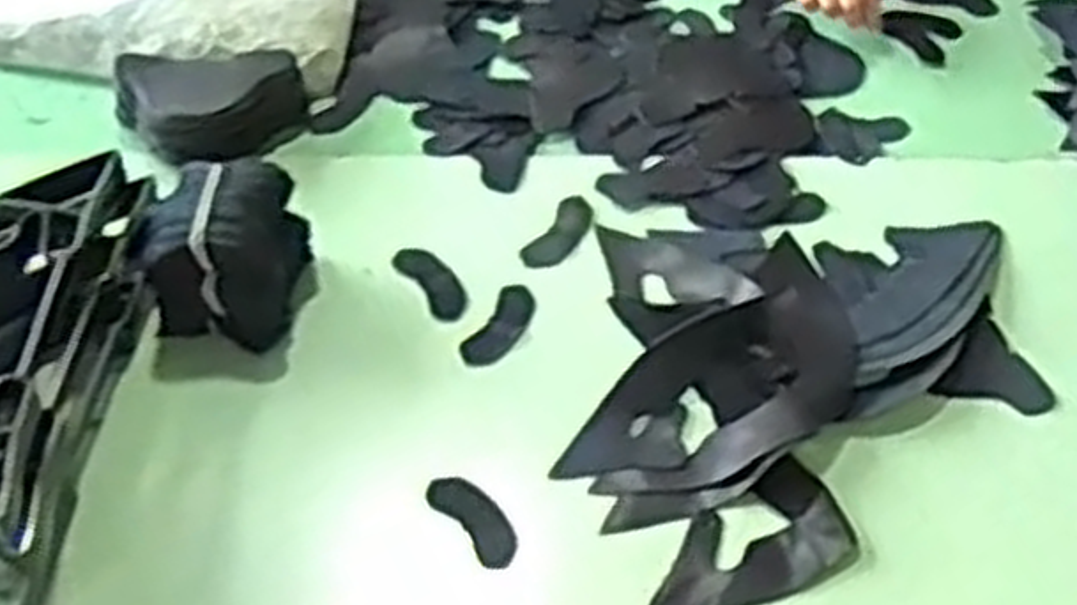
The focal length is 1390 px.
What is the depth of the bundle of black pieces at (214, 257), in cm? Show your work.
Opposite edges: (250, 157), (250, 354)
True size ≈ 13.0 cm
Size in pixels = 354 − 157 = 197 px
Depth = focal length × true size ÷ size in pixels = 1390 × 13.0 ÷ 197 = 91.7 cm
